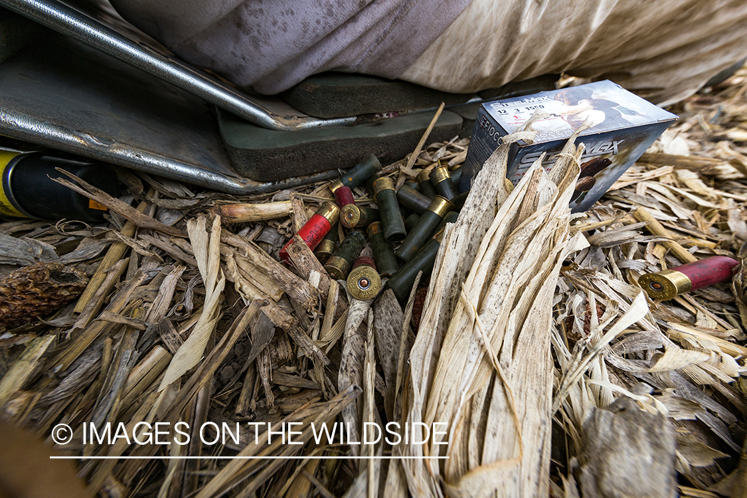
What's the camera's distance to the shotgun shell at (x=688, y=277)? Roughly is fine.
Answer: The shotgun shell at (x=688, y=277) sits about 26 cm away.
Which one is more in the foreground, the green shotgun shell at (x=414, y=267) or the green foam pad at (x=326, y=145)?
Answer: The green shotgun shell is closer to the camera.
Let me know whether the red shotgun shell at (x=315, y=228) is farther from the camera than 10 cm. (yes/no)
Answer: yes
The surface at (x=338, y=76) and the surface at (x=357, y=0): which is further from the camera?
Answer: The surface at (x=338, y=76).
